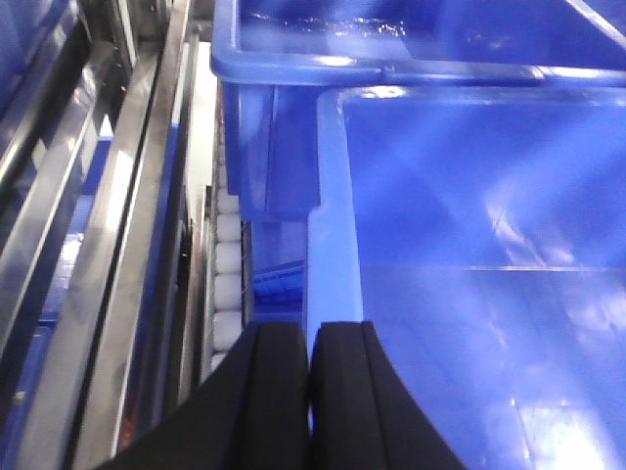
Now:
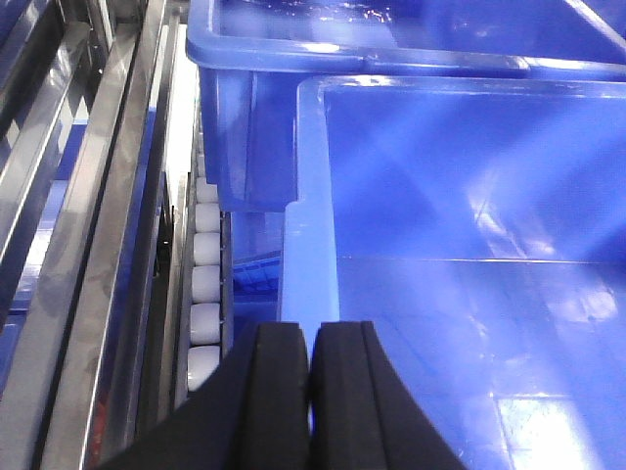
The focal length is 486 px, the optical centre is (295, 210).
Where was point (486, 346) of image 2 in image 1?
[506, 353]
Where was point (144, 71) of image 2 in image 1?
[166, 88]
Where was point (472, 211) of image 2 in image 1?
[490, 220]
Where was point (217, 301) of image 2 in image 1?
[239, 309]
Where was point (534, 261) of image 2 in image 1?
[553, 269]
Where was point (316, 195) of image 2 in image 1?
[339, 202]
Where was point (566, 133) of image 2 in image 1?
[582, 142]
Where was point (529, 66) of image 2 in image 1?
[544, 75]
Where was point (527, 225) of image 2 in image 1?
[545, 234]
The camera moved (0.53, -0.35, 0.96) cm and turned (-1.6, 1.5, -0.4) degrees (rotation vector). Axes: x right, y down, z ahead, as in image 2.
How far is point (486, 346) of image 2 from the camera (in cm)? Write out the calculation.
Same point in image 1: (506, 353)
Lens distortion: small
Without the rotation = (506, 353) rotated by (1.6, -1.5, 0.4) degrees = (489, 338)
Parallax in y = 338 - 346 = -8 px, too small to triangulate
Depth by eye: about 37.8 cm
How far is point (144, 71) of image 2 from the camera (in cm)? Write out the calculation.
Same point in image 1: (166, 88)
Lens distortion: small
Without the rotation = (166, 88) rotated by (1.6, -1.5, 0.4) degrees = (152, 72)
Parallax in x = 152 - 144 = 8 px, too small to triangulate
Depth by eye: about 62.9 cm
